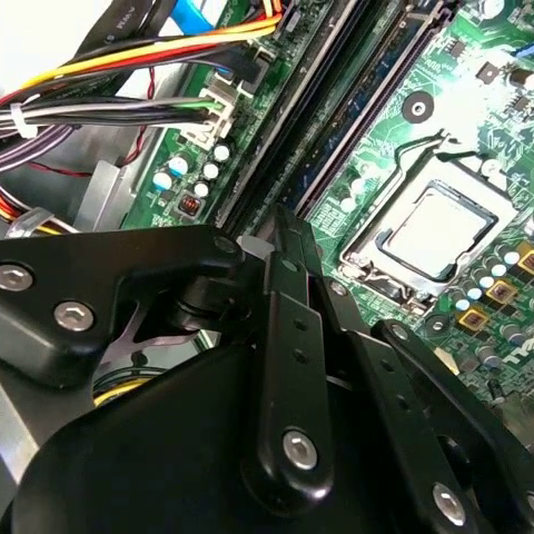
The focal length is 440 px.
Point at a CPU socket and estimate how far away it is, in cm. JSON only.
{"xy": [443, 206], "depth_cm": 18.1}
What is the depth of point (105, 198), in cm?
20.2
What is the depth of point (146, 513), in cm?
5.4
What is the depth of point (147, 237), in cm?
10.4
